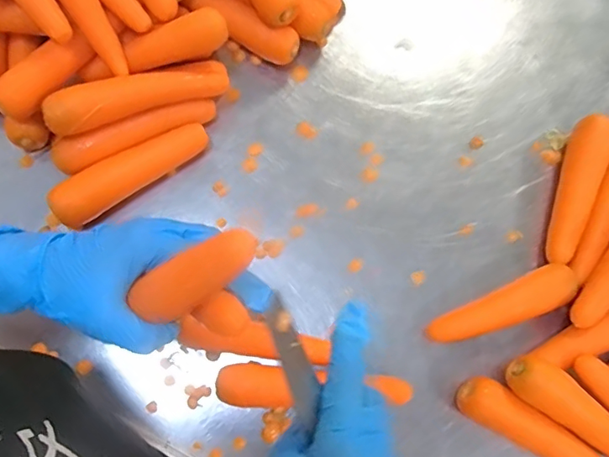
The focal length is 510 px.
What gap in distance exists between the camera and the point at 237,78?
0.589m

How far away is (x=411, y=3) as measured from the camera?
653mm

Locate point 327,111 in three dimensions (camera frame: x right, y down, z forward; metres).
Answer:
(0.025, -0.134, 0.596)

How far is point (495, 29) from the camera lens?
2.115 feet

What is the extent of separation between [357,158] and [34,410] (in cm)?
40.2

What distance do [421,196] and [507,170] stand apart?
0.344 feet

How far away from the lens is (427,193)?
0.576m

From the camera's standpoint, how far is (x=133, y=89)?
1.657ft

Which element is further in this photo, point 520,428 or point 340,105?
point 340,105

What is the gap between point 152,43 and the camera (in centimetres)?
52.2

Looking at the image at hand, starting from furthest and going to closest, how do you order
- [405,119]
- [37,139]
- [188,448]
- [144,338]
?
[405,119] → [37,139] → [188,448] → [144,338]

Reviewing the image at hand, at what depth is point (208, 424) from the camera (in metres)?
0.488

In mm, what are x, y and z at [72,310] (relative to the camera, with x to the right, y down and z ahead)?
(-140, 49, 297)

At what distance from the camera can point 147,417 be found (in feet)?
1.600

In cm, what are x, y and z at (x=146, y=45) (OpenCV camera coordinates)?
(-16.1, -18.5, 52.2)

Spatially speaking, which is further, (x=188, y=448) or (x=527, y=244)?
(x=527, y=244)

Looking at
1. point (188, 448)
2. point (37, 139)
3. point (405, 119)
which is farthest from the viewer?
point (405, 119)

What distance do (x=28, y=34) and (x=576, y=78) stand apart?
24.58 inches

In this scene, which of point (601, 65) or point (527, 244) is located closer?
point (527, 244)

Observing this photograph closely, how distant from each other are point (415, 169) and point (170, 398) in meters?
0.358

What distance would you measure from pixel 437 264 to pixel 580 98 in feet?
0.887

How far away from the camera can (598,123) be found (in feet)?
1.919

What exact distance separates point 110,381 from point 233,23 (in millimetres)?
397
